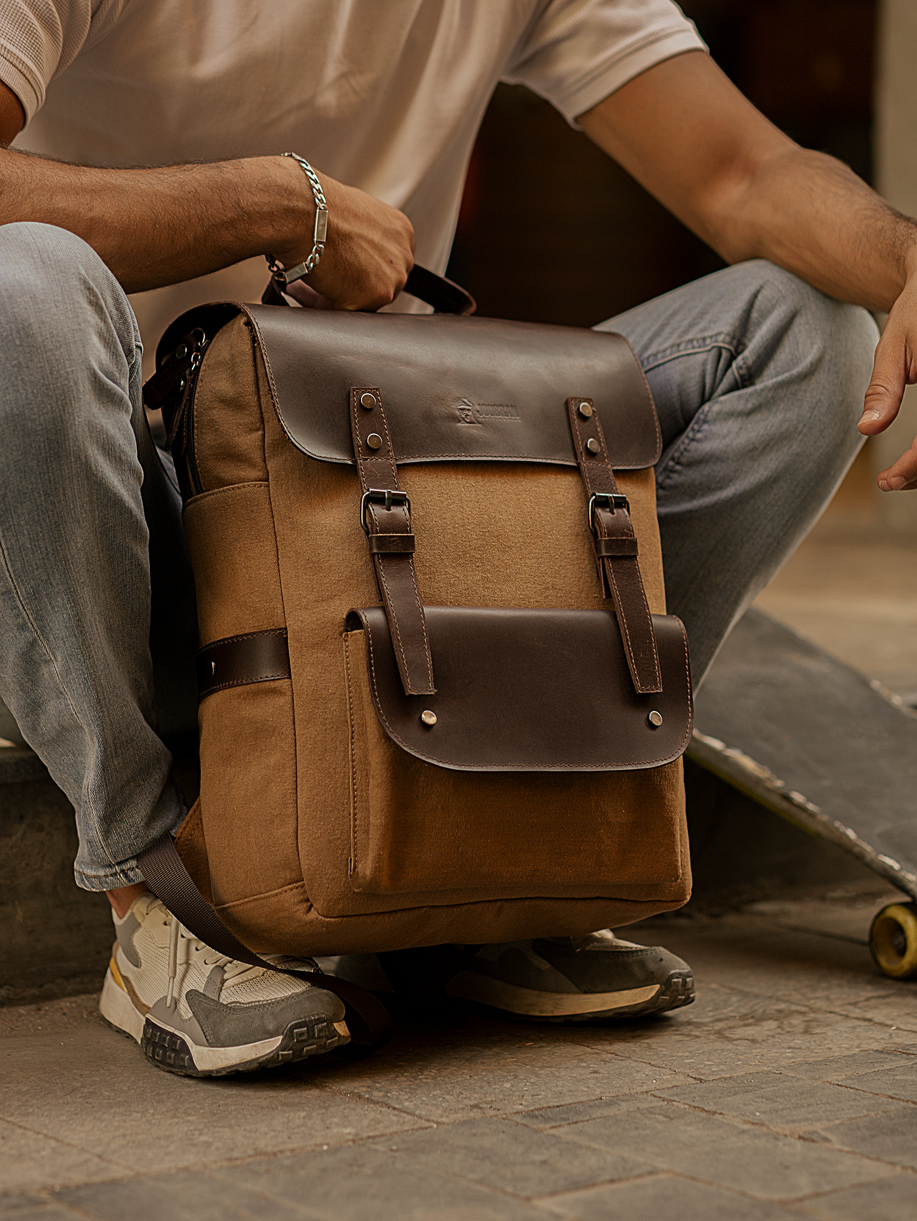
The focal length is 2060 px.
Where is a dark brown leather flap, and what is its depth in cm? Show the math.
Pixel: (453, 386)
Edges: (266, 364), (655, 411)
Apparent size = sqrt((655 - 266)**2 + (411 - 364)**2) = 392 px
Real size ~ 26.1 cm
Distance = focal length * real size / apparent size = 2060 * 26.1 / 392 = 137.2 cm
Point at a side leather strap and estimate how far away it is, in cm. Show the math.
Pixel: (390, 537)
Edges: (360, 386), (419, 694)
Apparent size = sqrt((419 - 360)**2 + (694 - 386)**2) = 314 px
Real size ~ 19.7 cm
Distance = focal length * real size / apparent size = 2060 * 19.7 / 314 = 129.2 cm
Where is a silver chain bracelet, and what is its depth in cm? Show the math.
Pixel: (316, 231)
Edges: (291, 284), (316, 174)
Apparent size = sqrt((316 - 291)**2 + (284 - 174)**2) = 113 px
Real size ~ 7.9 cm
Distance = focal length * real size / apparent size = 2060 * 7.9 / 113 = 144.0 cm
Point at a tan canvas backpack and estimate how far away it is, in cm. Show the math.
Pixel: (426, 632)
Edges: (368, 314), (480, 939)
Apparent size = sqrt((480 - 368)**2 + (939 - 314)**2) = 635 px
Real size ~ 40.6 cm
Distance = focal length * real size / apparent size = 2060 * 40.6 / 635 = 131.7 cm
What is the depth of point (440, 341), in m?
1.392
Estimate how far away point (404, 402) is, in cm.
134.6
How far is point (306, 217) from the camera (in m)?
1.433
